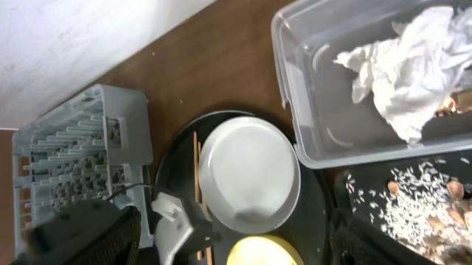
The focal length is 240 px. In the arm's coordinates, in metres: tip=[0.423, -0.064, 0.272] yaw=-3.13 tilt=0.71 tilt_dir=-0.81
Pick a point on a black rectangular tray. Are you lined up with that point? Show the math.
Black rectangular tray: at (413, 210)
Going straight down, the gripper lands at: (336, 169)
Offset right in the picture ~ 0.085 m
Offset up in the picture ~ -0.044 m
Picture right, in the arm's axes = (cos(yaw), sin(yaw)) = (cos(-3.13), sin(-3.13)) = (-1.000, -0.012)
Picture up, in the arm's axes = (-sin(yaw), cos(yaw)) = (0.012, -1.000)
Move = offset right * picture right + offset up * picture up = 0.085 * (-1.000, -0.012) + (-0.044) * (0.012, -1.000) = (-0.086, 0.043) m
Goal = tip + move = (0.423, -0.064) + (-0.086, 0.043) = (0.337, -0.021) m
Length of the move = sqrt((-0.086)**2 + 0.043**2) = 0.096 m
Lined up (within 0.02 m)? 0.096 >= 0.02, so no
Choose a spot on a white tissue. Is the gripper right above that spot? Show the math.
White tissue: at (397, 73)
Going straight down, the gripper lands at: (336, 169)
Offset right in the picture ~ 0.073 m
Offset up in the picture ~ 0.113 m
Picture right, in the arm's axes = (cos(yaw), sin(yaw)) = (cos(-3.13), sin(-3.13)) = (-1.000, -0.012)
Picture up, in the arm's axes = (-sin(yaw), cos(yaw)) = (0.012, -1.000)
Move = offset right * picture right + offset up * picture up = 0.073 * (-1.000, -0.012) + 0.113 * (0.012, -1.000) = (-0.072, -0.114) m
Goal = tip + move = (0.423, -0.064) + (-0.072, -0.114) = (0.351, -0.178) m
Length of the move = sqrt((-0.072)**2 + (-0.114)**2) = 0.135 m
Lined up (within 0.02 m)? 0.135 >= 0.02, so no
